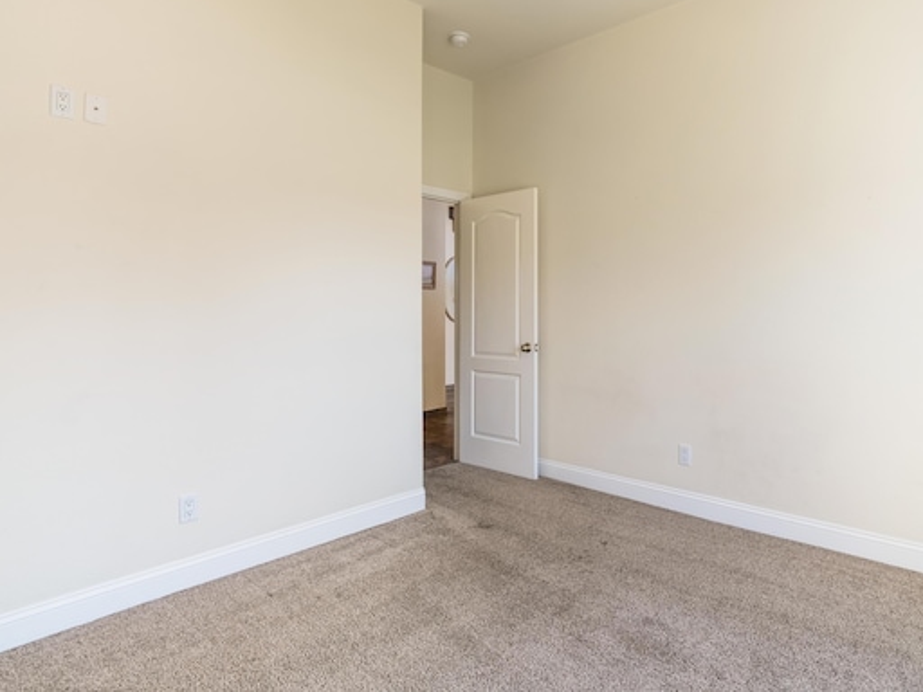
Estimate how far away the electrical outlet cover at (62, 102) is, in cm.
211.9
